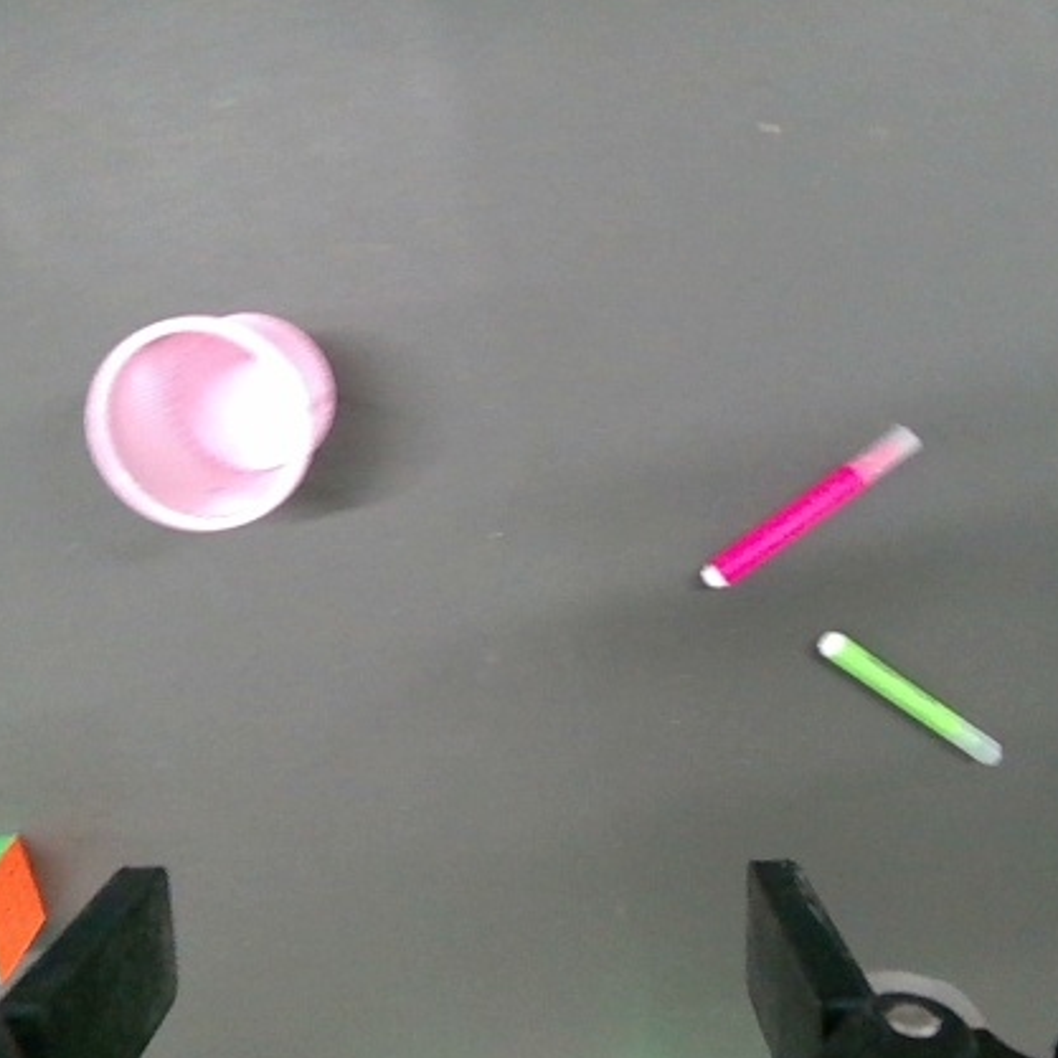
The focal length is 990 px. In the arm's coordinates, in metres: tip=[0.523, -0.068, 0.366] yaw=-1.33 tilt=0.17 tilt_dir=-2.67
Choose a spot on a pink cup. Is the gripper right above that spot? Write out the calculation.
Pink cup: at (209, 407)
Where the gripper would land: (477, 495)
Offset right in the image ≈ -0.135 m
Offset up in the image ≈ 0.051 m
Image right, in the arm's axes = (cos(yaw), sin(yaw)) = (cos(-1.33), sin(-1.33)) = (0.238, -0.971)
Image up, in the arm's axes = (-sin(yaw), cos(yaw)) = (0.971, 0.238)
Move = offset right × image right + offset up × image up = -0.135 × (0.238, -0.971) + 0.051 × (0.971, 0.238) = (0.017, 0.143) m
Goal = tip + move = (0.523, -0.068) + (0.017, 0.143) = (0.540, 0.075) m
Length of the move = √(0.017² + 0.143²) = 0.144 m
Lined up (within 0.02 m)? 0.144 ≥ 0.02, so no
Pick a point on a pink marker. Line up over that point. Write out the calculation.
Pink marker: at (899, 442)
Where the gripper would land: (477, 495)
Offset right in the image ≈ 0.230 m
Offset up in the image ≈ 0.023 m
Image right, in the arm's axes = (cos(yaw), sin(yaw)) = (cos(-1.33), sin(-1.33)) = (0.238, -0.971)
Image up, in the arm's axes = (-sin(yaw), cos(yaw)) = (0.971, 0.238)
Move = offset right × image right + offset up × image up = 0.230 × (0.238, -0.971) + 0.023 × (0.971, 0.238) = (0.077, -0.218) m
Goal = tip + move = (0.523, -0.068) + (0.077, -0.218) = (0.600, -0.286) m
Length of the move = √(0.077² + (-0.218)²) = 0.231 m
Already lined up (within 0.02 m)? 0.231 ≥ 0.02, so no
